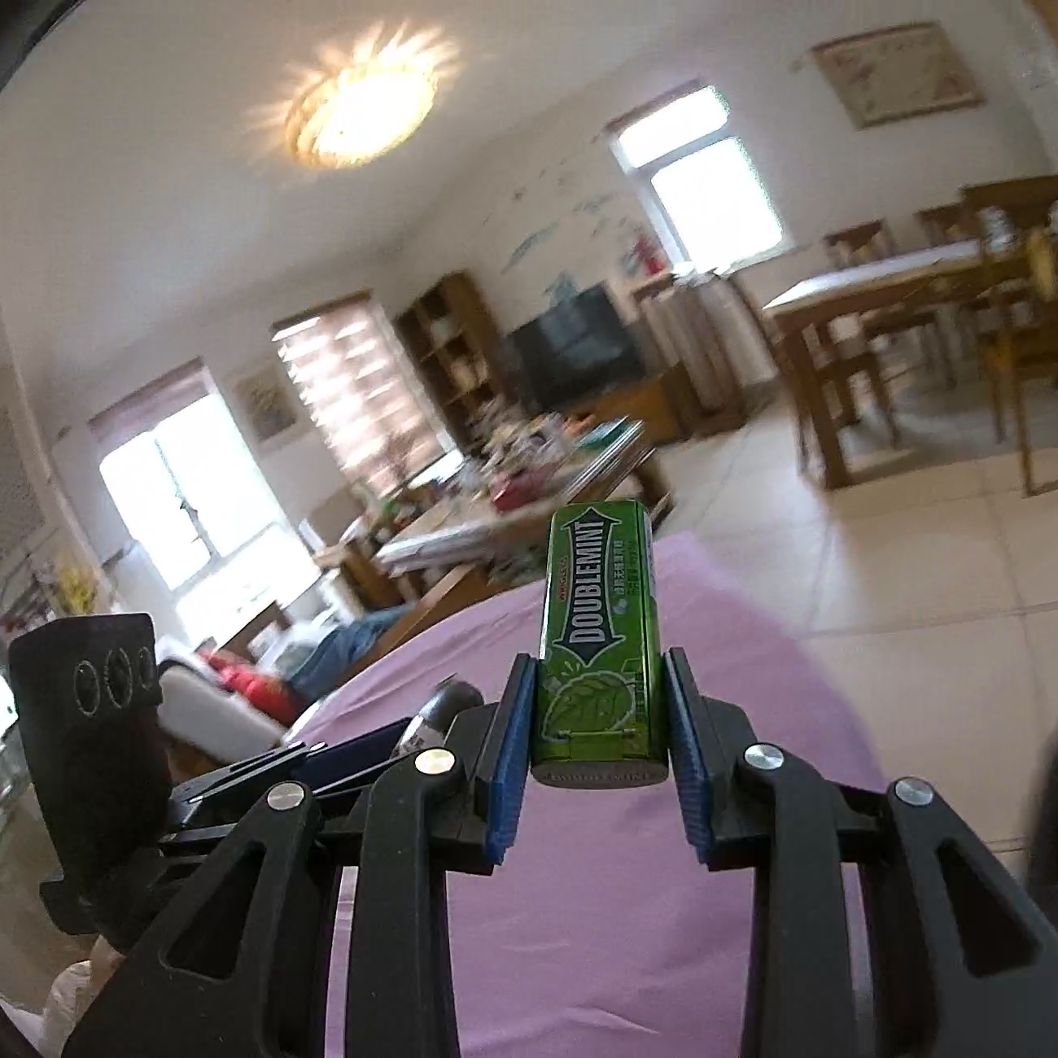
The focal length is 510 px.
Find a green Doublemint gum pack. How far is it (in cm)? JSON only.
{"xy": [599, 644], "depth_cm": 11.9}
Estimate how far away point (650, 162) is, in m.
2.785
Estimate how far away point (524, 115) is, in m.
2.742
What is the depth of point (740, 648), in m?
0.322
